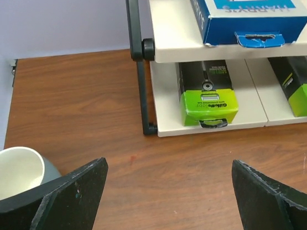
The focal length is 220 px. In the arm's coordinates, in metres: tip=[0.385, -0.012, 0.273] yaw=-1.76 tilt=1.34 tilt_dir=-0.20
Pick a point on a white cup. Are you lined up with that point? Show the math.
White cup: pixel (20, 171)
Going straight down, the gripper lands at: (166, 214)
Gap right in the picture: about -0.221 m
Gap up in the picture: about 0.048 m
Picture right, in the arm's axes = (cos(yaw), sin(yaw)) = (cos(-1.76), sin(-1.76)) = (-0.188, -0.982)
Picture up, in the arm's axes = (-sin(yaw), cos(yaw)) = (0.982, -0.188)
Move = gap right * picture right + gap up * picture up = -0.221 * (-0.188, -0.982) + 0.048 * (0.982, -0.188) = (0.089, 0.208) m
New position = tip + move = (0.385, -0.012) + (0.089, 0.208) = (0.474, 0.196) m
Length of the move = sqrt(0.089^2 + 0.208^2) = 0.226 m
Lined up (within 0.02 m)? 0.226 >= 0.02, so no
